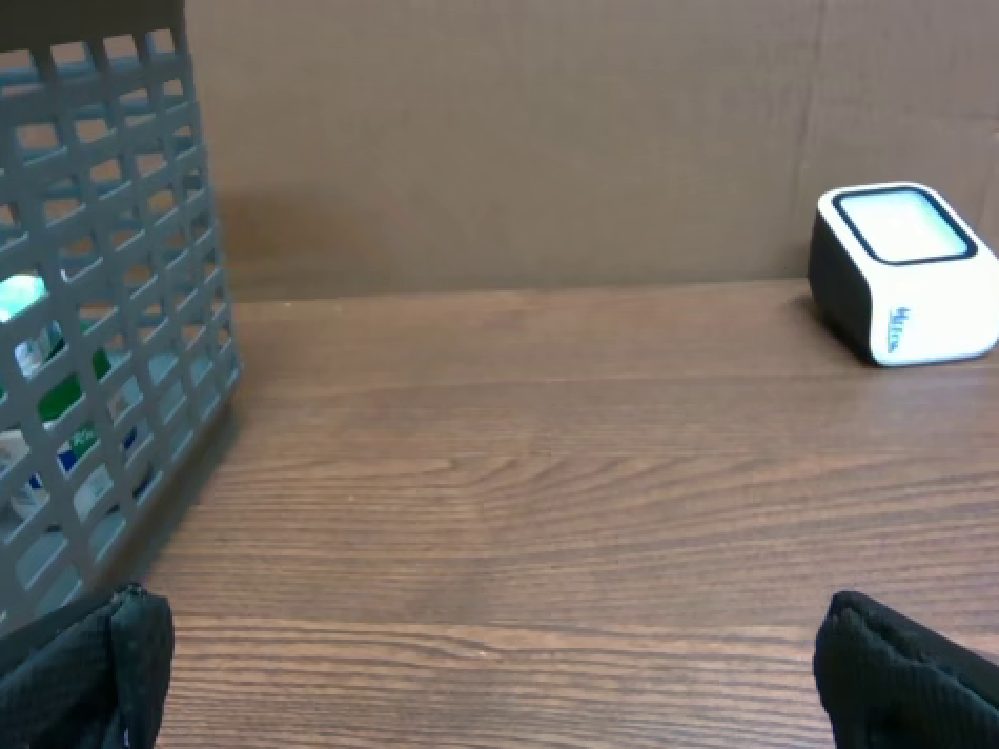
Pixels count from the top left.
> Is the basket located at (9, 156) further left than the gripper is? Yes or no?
Yes
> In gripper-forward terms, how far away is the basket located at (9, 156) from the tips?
Approx. 17.0 centimeters.
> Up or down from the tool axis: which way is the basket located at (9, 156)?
Up.
